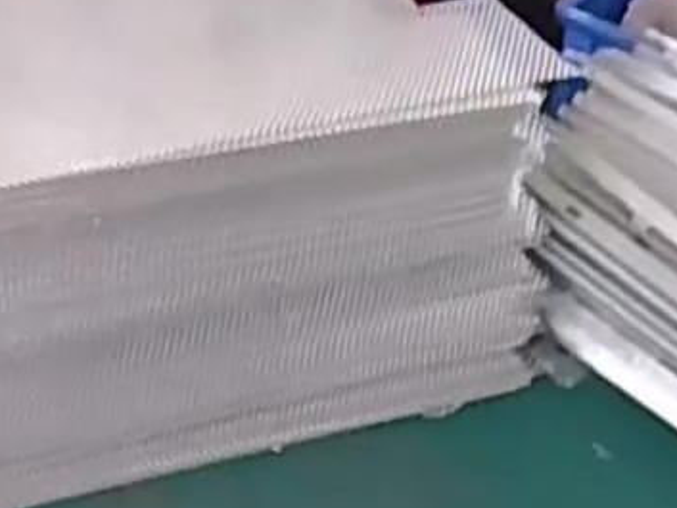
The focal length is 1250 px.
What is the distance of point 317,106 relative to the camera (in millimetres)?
575

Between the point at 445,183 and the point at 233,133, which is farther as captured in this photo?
the point at 445,183

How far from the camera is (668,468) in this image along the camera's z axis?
2.226ft

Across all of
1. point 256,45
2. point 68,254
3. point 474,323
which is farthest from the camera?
point 474,323

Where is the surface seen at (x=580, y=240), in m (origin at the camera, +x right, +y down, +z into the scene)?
(0.124, -0.007, 0.660)

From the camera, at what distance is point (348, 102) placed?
0.581m

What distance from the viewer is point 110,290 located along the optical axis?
0.561 m

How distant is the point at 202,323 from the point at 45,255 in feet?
0.311

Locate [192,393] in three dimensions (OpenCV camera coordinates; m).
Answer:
(-0.073, 0.070, 0.621)

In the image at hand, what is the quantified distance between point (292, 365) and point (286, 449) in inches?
2.18

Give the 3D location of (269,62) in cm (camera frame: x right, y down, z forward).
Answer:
(-3.2, -8.8, 58.4)

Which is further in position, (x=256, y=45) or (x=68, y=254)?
(x=256, y=45)

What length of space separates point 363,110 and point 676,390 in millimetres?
235

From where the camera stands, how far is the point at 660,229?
2.198 feet

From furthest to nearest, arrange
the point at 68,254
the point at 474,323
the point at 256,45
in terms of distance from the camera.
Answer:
the point at 474,323 → the point at 256,45 → the point at 68,254

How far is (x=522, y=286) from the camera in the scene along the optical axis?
662mm

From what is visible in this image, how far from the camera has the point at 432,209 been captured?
2.010ft

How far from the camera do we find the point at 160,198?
0.544 metres

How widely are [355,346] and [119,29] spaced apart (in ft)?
0.659

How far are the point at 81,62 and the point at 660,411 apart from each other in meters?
0.358

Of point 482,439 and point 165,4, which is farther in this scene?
point 482,439

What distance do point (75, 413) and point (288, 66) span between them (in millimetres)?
195

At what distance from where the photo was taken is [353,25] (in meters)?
0.619
